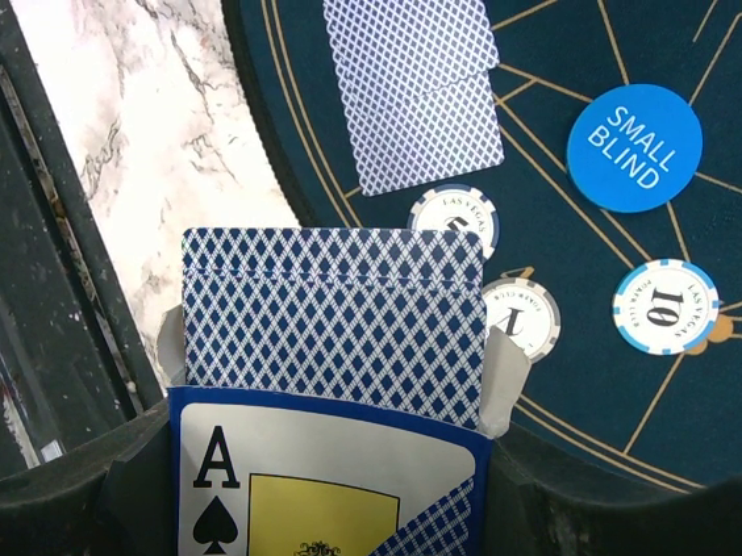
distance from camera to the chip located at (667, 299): 8 inches
